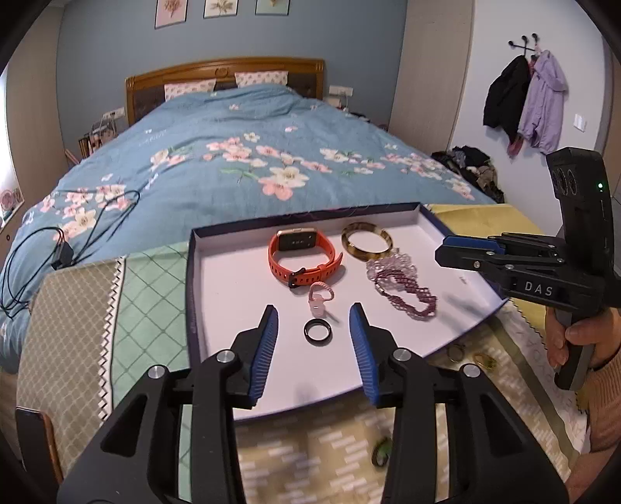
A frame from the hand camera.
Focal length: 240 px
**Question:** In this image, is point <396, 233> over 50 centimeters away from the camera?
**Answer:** no

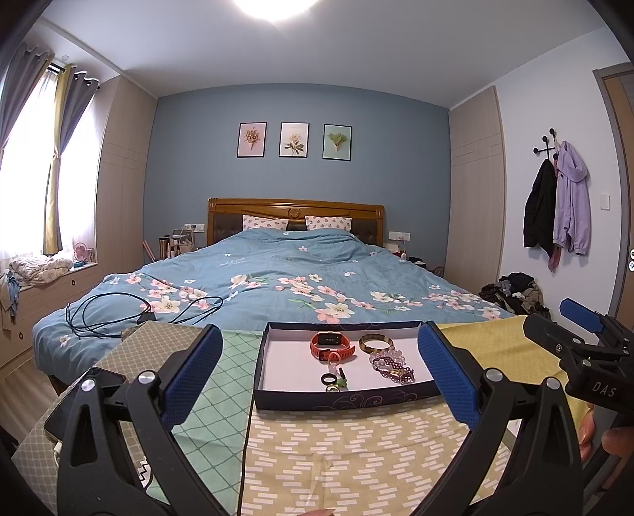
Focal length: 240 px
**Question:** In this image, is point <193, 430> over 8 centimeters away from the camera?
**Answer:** yes

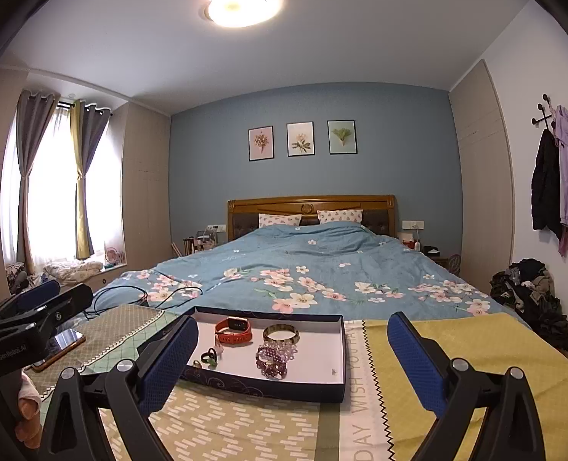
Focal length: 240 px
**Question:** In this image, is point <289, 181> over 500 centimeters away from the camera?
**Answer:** no

